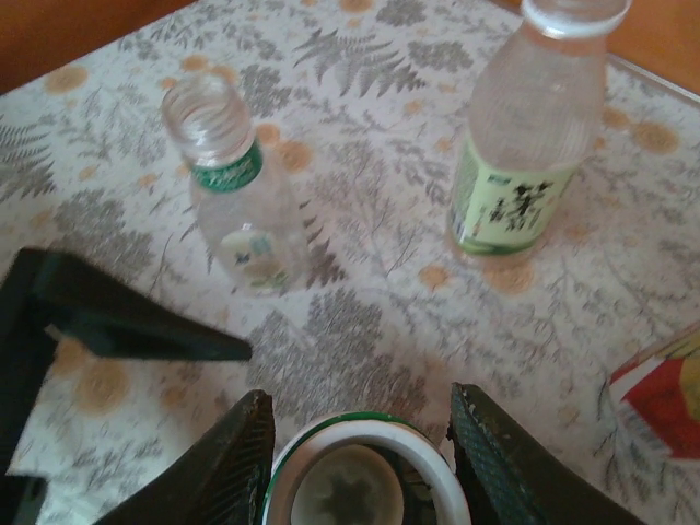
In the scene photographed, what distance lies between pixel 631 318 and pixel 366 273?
19.1 centimetres

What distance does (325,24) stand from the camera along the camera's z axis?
49.0cm

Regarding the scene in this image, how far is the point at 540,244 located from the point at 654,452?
155 millimetres

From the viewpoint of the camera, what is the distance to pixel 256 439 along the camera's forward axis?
83mm

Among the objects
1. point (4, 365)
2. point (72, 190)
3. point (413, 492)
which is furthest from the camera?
point (72, 190)

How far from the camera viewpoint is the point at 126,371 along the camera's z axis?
0.301m

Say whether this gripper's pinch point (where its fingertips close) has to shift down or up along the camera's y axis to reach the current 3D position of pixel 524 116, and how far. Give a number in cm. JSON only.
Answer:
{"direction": "up", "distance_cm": 10.4}

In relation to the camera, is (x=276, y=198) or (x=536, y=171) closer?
(x=536, y=171)

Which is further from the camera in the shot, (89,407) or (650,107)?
(650,107)

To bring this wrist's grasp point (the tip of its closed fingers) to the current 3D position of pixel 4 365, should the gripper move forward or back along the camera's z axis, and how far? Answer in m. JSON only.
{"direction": "forward", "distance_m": 0.038}

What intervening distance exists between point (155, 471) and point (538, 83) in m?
0.308

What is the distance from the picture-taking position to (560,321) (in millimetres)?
301

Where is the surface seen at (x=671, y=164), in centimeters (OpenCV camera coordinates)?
(27.5, -8.8, 36.3)

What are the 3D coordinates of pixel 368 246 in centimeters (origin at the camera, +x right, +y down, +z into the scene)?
(1.3, -1.6, 34.0)

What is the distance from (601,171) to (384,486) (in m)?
0.368

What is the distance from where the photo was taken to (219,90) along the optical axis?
0.201 metres

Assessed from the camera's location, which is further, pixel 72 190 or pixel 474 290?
pixel 72 190

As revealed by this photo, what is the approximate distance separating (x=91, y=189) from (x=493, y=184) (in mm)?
354

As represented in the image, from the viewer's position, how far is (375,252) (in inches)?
13.29

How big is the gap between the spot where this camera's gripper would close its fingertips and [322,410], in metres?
0.196

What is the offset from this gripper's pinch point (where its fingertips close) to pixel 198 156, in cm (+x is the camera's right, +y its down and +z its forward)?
(-7.7, -8.6, 11.1)

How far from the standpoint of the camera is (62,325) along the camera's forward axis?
164mm

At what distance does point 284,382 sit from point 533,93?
22.6cm

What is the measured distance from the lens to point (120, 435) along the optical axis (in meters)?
0.280

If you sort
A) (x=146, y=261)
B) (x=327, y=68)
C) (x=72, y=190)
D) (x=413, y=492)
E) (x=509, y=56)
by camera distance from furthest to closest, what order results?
(x=327, y=68) > (x=72, y=190) > (x=146, y=261) > (x=509, y=56) > (x=413, y=492)

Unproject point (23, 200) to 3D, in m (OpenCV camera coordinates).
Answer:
(-0.300, -0.060, 0.385)

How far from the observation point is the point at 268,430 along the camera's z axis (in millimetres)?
96
